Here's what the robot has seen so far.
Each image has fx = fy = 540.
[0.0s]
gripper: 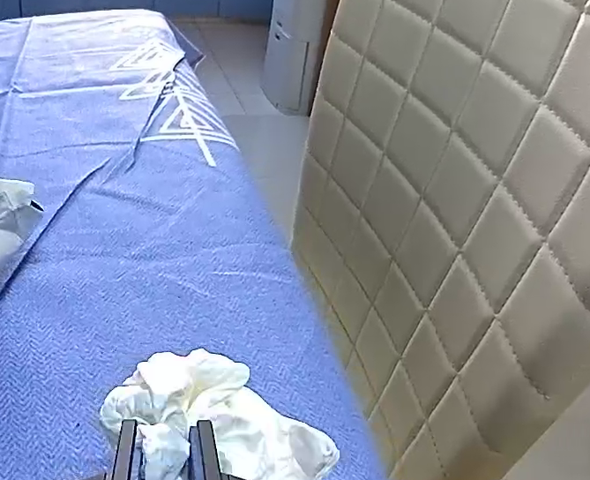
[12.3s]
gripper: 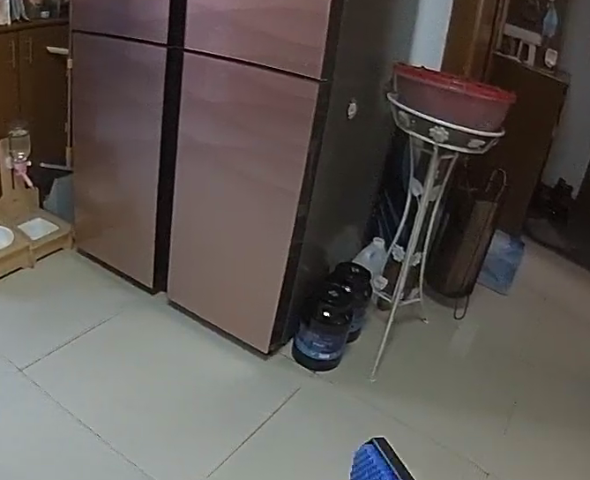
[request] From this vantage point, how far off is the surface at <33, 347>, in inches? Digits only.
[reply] 54.2
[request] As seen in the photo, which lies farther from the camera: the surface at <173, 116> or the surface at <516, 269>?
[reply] surface at <516, 269>
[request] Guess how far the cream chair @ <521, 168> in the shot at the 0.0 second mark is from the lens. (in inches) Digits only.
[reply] 13.0
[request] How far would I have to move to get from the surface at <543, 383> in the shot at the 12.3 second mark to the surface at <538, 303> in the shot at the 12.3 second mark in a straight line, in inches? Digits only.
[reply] 22.5
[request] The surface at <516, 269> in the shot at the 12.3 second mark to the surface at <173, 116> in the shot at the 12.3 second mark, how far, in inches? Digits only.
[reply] 68.6
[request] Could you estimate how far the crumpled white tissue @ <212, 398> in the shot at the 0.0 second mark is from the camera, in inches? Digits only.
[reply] 4.7
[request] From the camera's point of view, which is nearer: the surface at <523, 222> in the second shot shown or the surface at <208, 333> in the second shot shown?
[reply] surface at <208, 333> in the second shot shown
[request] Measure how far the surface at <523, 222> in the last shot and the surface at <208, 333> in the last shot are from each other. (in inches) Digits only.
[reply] 76.0
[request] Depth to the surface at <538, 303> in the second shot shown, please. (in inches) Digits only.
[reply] 87.3
